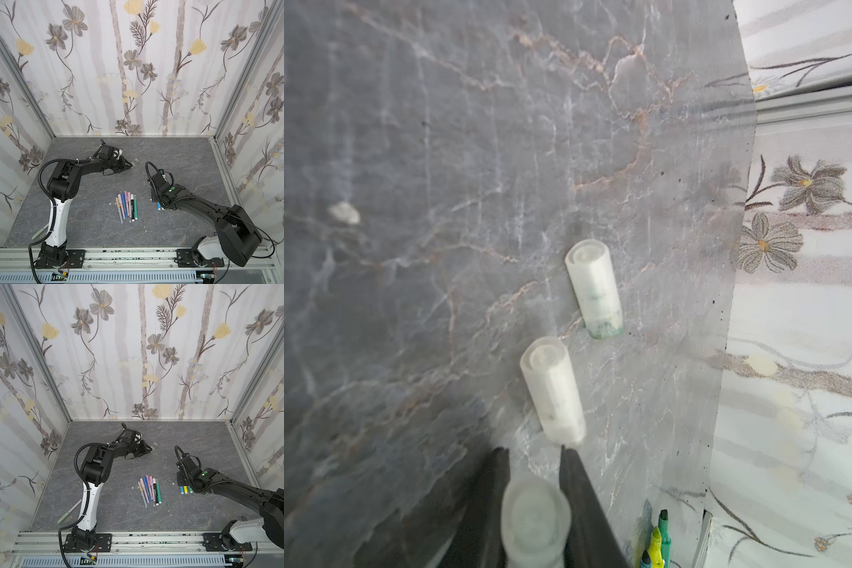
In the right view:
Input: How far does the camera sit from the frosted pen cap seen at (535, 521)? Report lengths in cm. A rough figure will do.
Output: 7
